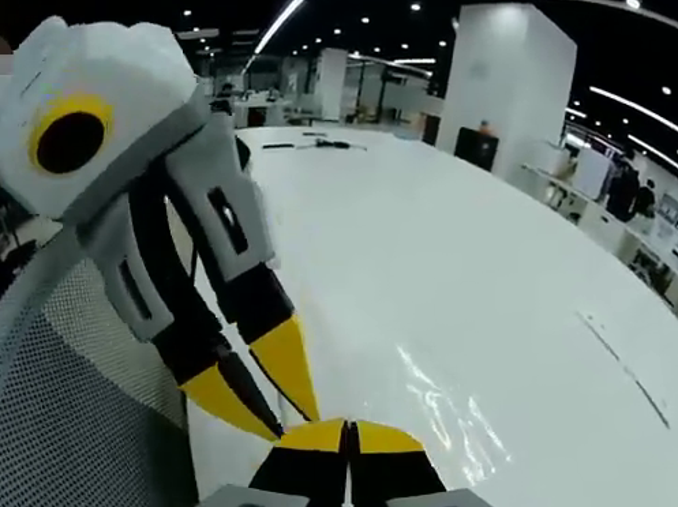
The estimated depth of the smooth white table located at column 497, row 299 from the camera is 39 cm.
Along the camera's viewing axis, the spot at column 242, row 55 is 476 cm out.
Comparing how far the spot at column 385, row 389 and the spot at column 408, row 86 are from the camera, the nearer is the spot at column 385, row 389.
From the lens, the spot at column 516, row 63 is about 190 cm away.
The distance from the camera to the spot at column 494, row 402 is 24 cm.
In the real scene, the smooth white table located at column 497, row 299 and the spot at column 242, row 55 are separated by 652 cm, point to point.
From the lens, the spot at column 337, row 70 is about 498 cm away.
The camera sees the spot at column 293, row 139 at a depth of 120 cm.
